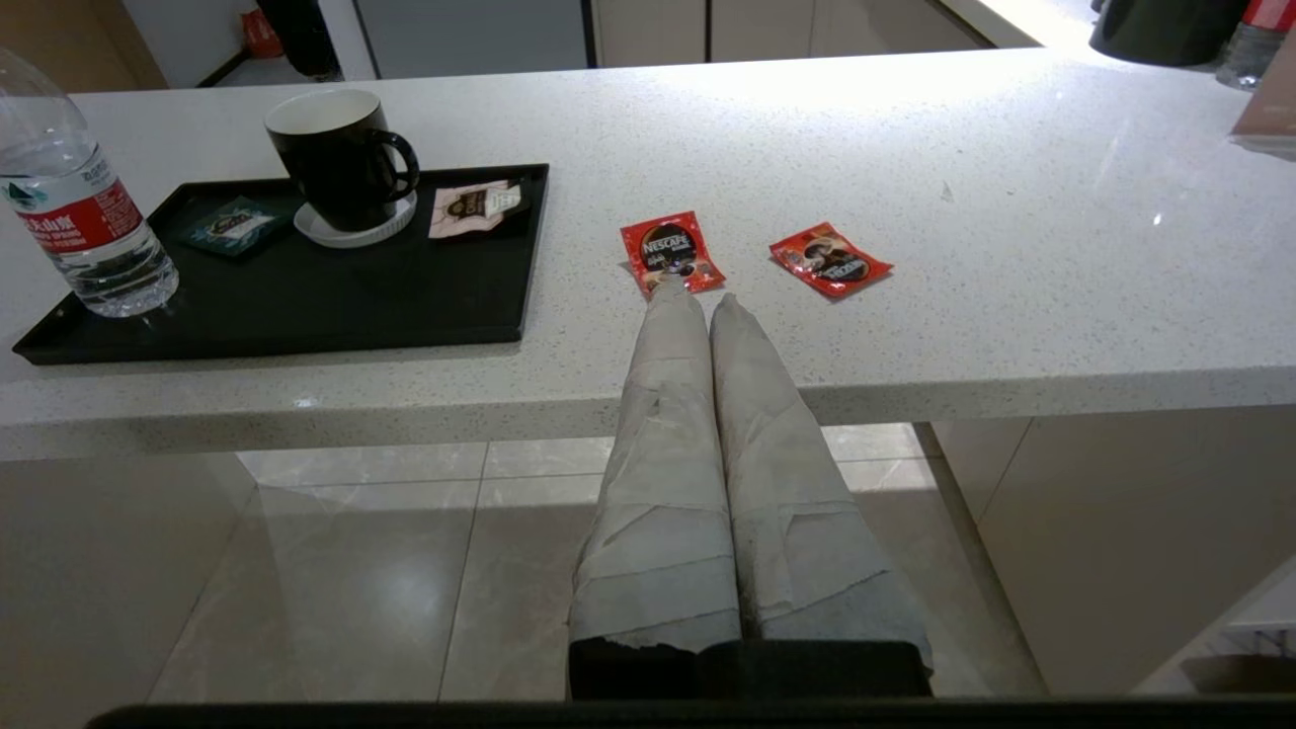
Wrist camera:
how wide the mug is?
~3.4 inches
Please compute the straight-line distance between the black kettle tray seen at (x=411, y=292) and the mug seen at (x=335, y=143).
~5.1 inches
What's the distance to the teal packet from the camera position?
~22.8 inches
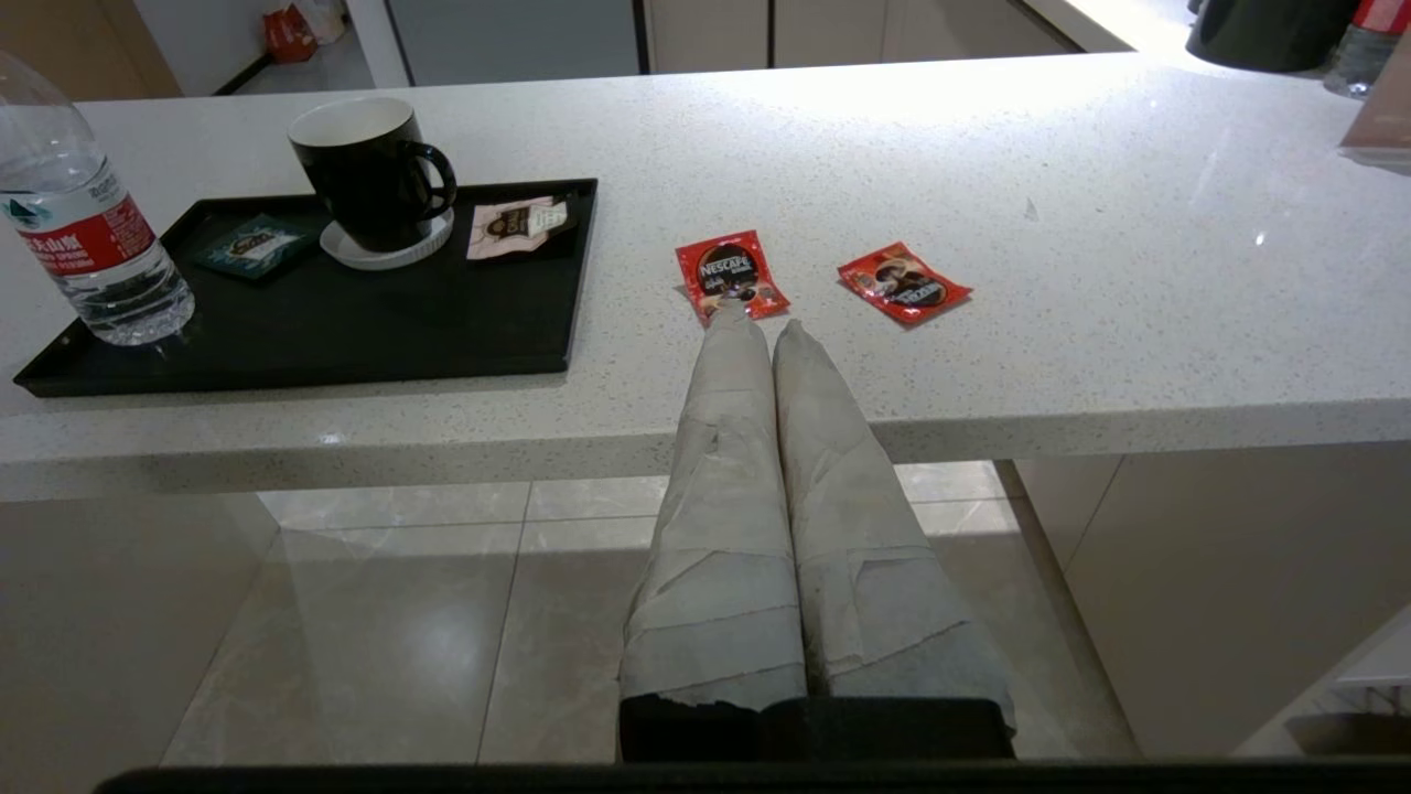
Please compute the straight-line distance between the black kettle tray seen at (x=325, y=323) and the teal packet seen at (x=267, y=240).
~5.4 inches
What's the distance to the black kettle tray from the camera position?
~20.0 inches
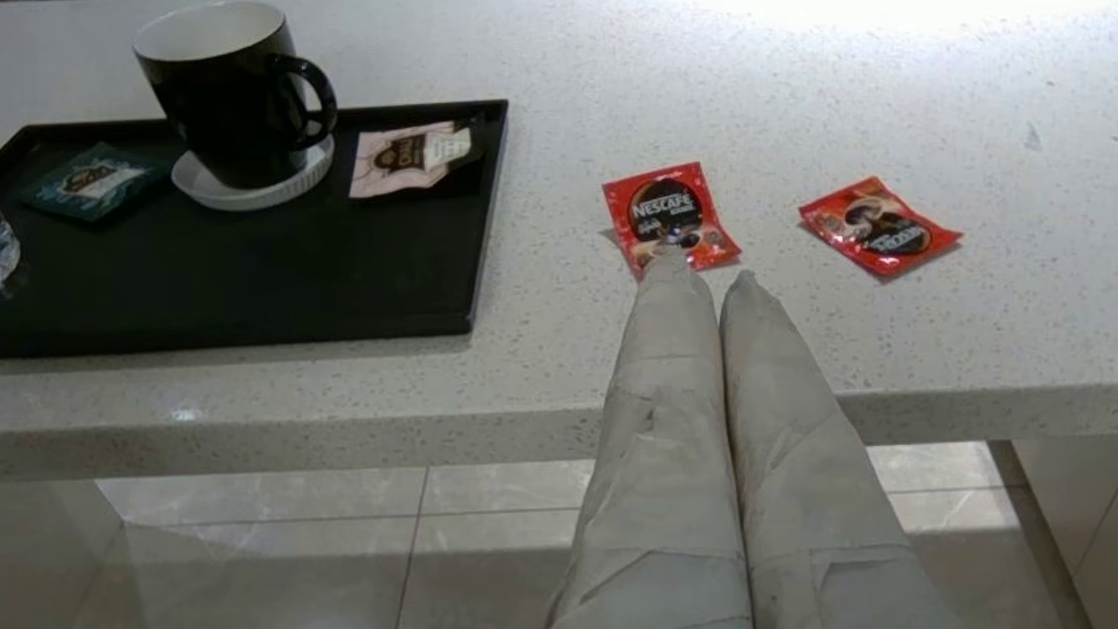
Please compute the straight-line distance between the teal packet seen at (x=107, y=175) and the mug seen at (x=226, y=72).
~5.8 inches
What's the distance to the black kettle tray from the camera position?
~20.1 inches
